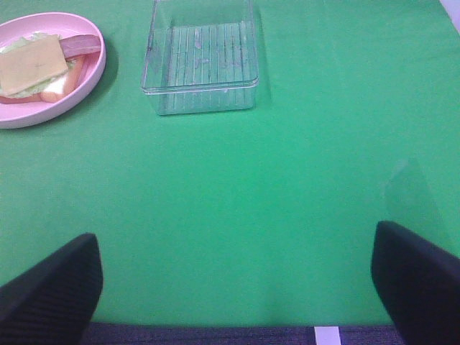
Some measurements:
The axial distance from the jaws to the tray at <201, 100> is 31.8 cm.
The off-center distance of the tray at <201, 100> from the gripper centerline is 2.7 cm left.
